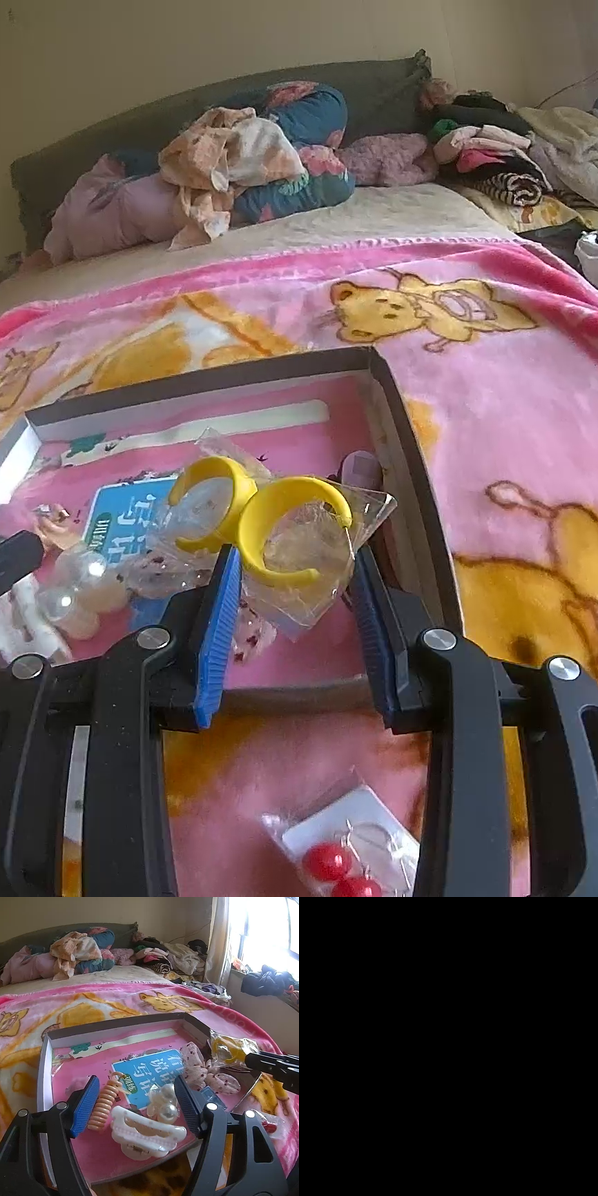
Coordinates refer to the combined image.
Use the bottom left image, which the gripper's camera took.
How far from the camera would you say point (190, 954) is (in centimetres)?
143.0

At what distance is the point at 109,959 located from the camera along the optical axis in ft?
3.078

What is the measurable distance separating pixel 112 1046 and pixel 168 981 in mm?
775

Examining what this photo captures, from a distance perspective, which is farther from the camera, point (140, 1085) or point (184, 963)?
point (184, 963)

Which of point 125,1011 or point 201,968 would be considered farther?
point 201,968

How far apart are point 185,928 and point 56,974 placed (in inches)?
86.67

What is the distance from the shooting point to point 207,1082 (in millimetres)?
173

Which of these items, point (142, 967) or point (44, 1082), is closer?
point (44, 1082)

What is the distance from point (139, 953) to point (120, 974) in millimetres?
745

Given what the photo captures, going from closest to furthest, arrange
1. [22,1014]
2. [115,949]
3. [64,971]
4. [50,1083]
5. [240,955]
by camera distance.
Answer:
[50,1083]
[22,1014]
[64,971]
[115,949]
[240,955]

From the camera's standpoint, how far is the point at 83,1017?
0.322 meters

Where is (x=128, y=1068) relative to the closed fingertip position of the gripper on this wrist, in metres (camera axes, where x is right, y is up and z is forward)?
(-0.017, -0.001, 0.075)

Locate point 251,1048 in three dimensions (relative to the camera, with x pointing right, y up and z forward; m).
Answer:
(0.142, -0.004, 0.160)

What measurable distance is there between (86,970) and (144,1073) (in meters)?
1.015

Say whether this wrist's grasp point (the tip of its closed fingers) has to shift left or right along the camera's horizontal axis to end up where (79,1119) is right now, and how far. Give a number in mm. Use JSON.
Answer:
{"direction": "left", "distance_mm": 27}

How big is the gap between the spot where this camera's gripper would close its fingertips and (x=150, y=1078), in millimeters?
70

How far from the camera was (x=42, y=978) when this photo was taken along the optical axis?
0.767 m

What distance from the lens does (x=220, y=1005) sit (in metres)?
1.181

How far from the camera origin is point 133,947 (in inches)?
58.65

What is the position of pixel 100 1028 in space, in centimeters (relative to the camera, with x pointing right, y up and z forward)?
(-8.9, 3.2, 24.5)

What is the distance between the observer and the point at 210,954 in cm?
139.5

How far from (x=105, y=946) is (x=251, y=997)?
5.291 feet

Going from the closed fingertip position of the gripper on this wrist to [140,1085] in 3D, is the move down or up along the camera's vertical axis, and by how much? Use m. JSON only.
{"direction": "down", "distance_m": 0.021}

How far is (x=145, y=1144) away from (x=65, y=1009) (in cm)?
38.9

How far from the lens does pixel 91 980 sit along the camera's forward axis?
2.269ft

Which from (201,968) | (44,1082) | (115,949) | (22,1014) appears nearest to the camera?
(44,1082)

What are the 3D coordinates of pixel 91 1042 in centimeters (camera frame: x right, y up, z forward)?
(-10.5, 0.7, 24.4)
